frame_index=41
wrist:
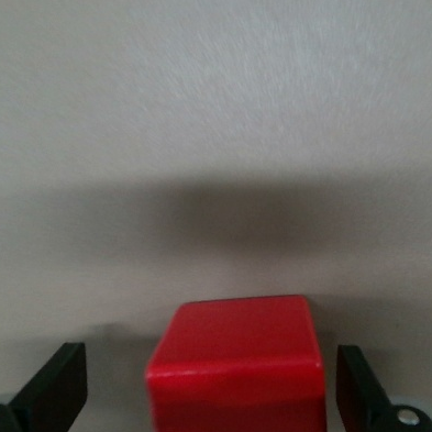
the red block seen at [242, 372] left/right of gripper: right
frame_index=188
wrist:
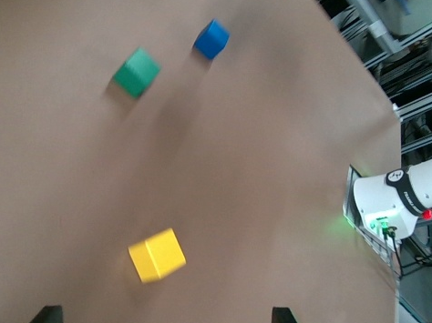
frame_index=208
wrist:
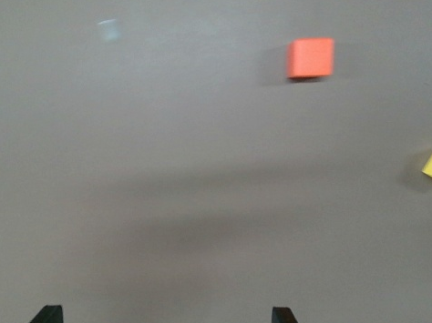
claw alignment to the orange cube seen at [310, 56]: right: 0.17 m, then up: 0.20 m
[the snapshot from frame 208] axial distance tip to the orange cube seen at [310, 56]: 0.34 m
